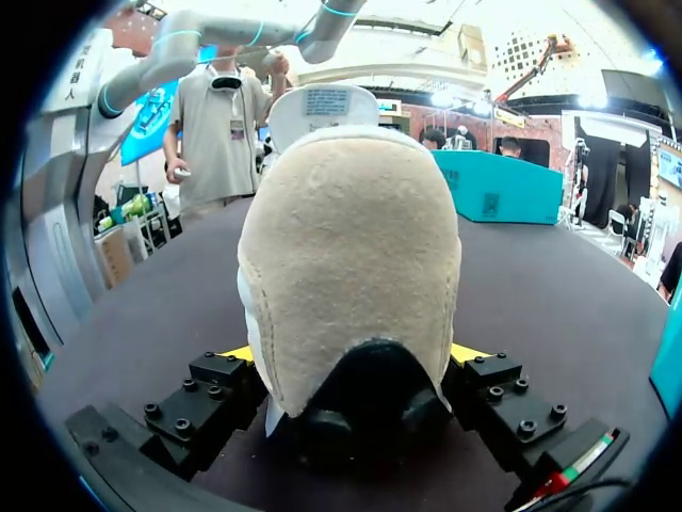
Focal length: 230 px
Q: Tell me the distance from the camera to the shoe at pixel (352, 257). Answer in a sentence.
A: Along the camera's viewing axis, the shoe at pixel (352, 257) is 2.3 inches out.
Q: Camera-to-surface at (368, 264) range? Answer in a sentence.
A: Seen from the camera, the surface at (368, 264) lies at a depth of 2.3 inches.
Q: Compute the depth of the surface at (254, 304) in camera coordinates. Answer in a sentence.
A: Seen from the camera, the surface at (254, 304) lies at a depth of 2.4 inches.
Q: What's the camera depth reading for the surface at (499, 280)? Answer in a sentence.
A: From the viewpoint of this photo, the surface at (499, 280) is 8.2 inches away.
Q: If you measured from the camera, would the surface at (426, 238) or the surface at (443, 164) be closer? Answer in a sentence.
A: In the comparison between the surface at (426, 238) and the surface at (443, 164), the closer to the camera is the surface at (426, 238).
Q: Next, the distance between the surface at (418, 121) and the shoe at pixel (352, 257). Answer in a sentence.
A: The shoe at pixel (352, 257) lies at a distance from the surface at (418, 121) of about 281.3 inches.
Q: please estimate depth for the surface at (418, 121)
Answer in a sentence.
A: The z-distance from the camera to the surface at (418, 121) is 218.0 inches.
Q: what is distance of the surface at (373, 84) to the camera
Answer in a sentence.
A: Looking through the camera, the surface at (373, 84) is about 204.9 inches away.
